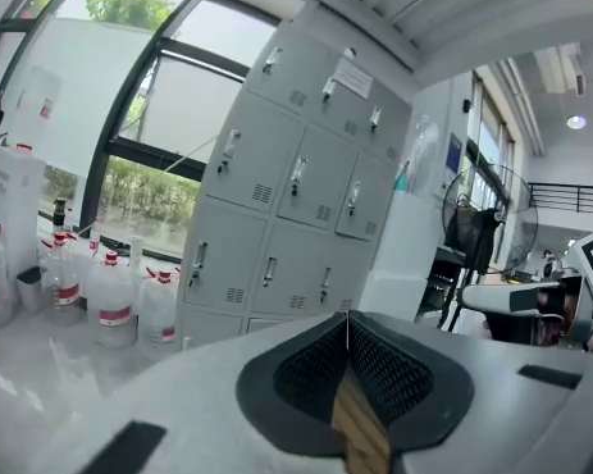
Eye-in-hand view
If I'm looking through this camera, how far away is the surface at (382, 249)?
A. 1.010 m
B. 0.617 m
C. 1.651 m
A

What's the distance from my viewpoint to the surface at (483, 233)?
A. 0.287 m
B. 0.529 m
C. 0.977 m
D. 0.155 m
C

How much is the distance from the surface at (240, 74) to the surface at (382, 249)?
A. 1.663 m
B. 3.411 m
A

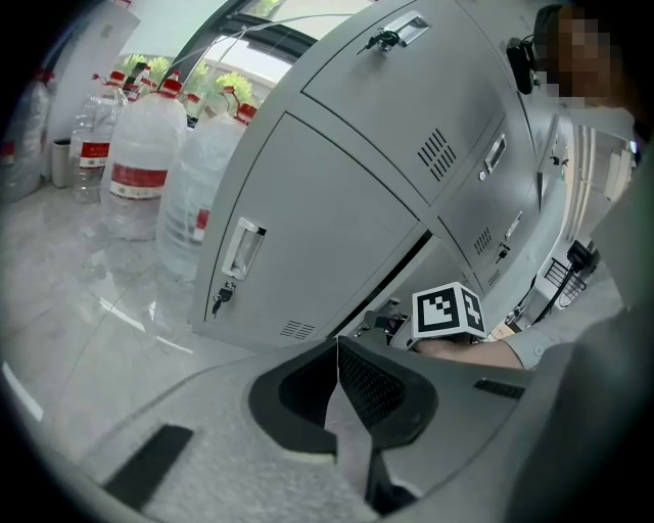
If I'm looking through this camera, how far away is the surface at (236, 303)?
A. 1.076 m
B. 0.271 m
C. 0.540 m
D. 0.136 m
B

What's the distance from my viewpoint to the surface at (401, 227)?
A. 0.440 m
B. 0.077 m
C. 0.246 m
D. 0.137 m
C

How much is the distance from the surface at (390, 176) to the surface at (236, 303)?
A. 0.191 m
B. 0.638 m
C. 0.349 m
C

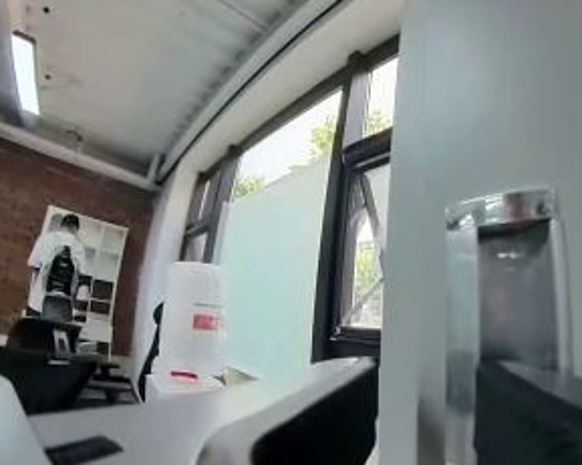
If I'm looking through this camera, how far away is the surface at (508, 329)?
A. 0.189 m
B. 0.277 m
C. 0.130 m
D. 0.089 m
D

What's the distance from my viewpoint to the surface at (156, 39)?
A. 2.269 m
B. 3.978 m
A

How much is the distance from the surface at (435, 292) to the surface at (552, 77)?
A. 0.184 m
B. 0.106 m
B

